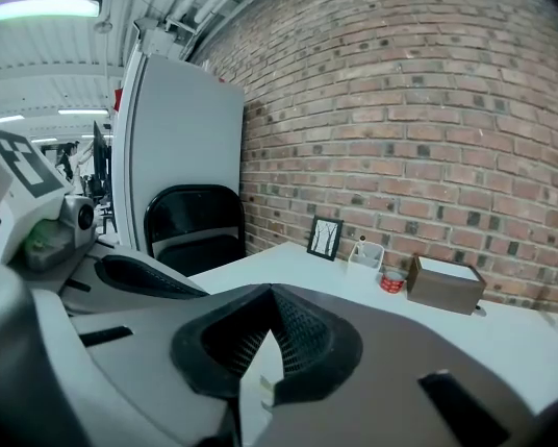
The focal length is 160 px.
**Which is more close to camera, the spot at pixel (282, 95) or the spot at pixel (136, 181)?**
the spot at pixel (136, 181)

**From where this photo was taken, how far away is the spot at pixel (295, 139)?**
roughly 0.603 m

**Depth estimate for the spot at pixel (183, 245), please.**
roughly 0.574 m

